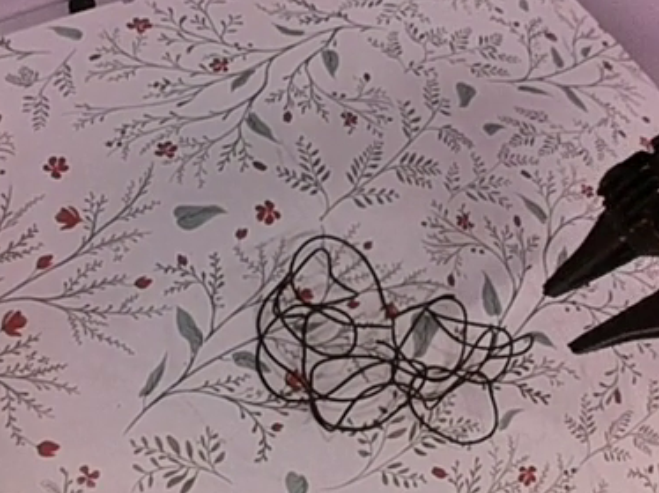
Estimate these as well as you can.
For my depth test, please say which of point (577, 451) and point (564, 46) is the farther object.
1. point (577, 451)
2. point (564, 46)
2. point (564, 46)

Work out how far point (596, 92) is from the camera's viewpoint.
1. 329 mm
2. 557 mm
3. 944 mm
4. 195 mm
2. 557 mm

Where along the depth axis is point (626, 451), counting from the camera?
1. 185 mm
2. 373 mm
2. 373 mm

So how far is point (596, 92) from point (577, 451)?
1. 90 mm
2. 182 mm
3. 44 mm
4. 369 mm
4. 369 mm

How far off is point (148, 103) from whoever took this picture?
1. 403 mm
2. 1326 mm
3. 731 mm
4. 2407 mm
1. 403 mm

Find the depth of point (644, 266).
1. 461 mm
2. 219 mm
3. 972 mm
1. 461 mm

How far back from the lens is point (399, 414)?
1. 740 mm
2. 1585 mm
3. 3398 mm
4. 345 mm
4. 345 mm

